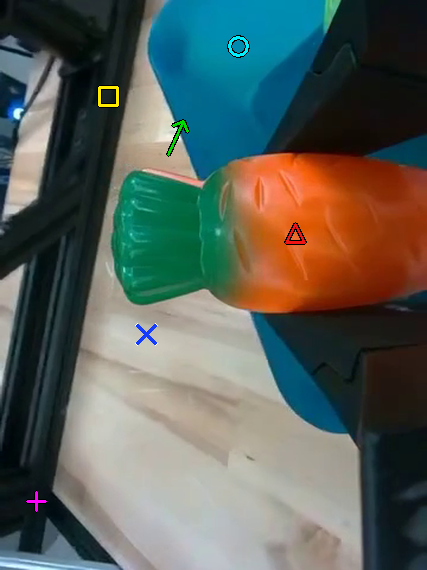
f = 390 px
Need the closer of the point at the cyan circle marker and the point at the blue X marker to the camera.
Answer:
The point at the cyan circle marker
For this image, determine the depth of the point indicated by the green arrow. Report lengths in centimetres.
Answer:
15.3 cm
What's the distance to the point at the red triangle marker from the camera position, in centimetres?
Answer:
7.7 cm
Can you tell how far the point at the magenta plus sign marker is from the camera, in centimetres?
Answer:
29.4 cm
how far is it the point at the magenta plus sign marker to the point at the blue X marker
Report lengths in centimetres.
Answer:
16.3 cm
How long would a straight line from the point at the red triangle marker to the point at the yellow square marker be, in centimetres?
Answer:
25.4 cm
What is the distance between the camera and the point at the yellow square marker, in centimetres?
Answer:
27.5 cm
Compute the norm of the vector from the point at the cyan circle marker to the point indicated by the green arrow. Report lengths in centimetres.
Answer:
6.8 cm
